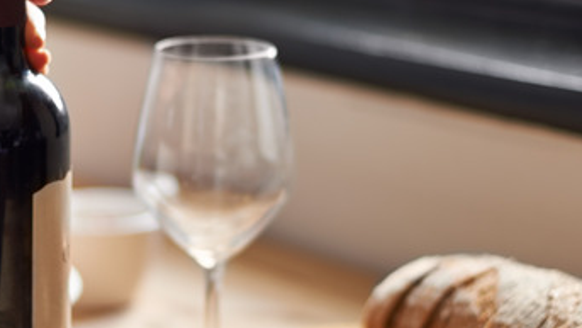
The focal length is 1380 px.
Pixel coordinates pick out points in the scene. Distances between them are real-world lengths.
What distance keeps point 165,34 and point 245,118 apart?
648mm

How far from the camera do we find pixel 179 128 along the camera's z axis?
3.17ft

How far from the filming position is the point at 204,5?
162 cm

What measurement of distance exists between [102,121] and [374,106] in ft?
1.43

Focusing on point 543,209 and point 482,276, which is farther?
point 543,209

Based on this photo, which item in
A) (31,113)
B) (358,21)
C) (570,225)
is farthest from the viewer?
(358,21)

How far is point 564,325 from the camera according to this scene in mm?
951

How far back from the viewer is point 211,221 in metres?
0.98

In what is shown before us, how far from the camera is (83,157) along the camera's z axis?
1.73 metres

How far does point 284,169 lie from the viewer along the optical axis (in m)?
0.98

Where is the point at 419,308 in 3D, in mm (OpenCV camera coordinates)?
(98, 110, 1060)

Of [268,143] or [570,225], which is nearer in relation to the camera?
[268,143]

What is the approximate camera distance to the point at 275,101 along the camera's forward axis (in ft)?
3.19

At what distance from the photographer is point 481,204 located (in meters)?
1.31

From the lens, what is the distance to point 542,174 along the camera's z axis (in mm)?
1254

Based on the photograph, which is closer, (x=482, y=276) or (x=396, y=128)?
(x=482, y=276)

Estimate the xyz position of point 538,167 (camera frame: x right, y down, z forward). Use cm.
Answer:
(22, 0, 126)

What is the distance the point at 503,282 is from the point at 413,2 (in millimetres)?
665

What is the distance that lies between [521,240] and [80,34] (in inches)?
26.9

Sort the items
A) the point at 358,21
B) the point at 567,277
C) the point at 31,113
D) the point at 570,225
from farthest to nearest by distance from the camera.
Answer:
1. the point at 358,21
2. the point at 570,225
3. the point at 567,277
4. the point at 31,113

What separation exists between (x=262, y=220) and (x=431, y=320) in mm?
162

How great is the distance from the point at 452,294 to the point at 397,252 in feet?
1.13

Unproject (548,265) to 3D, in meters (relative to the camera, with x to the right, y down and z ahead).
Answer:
(0.23, 0.09, 1.27)
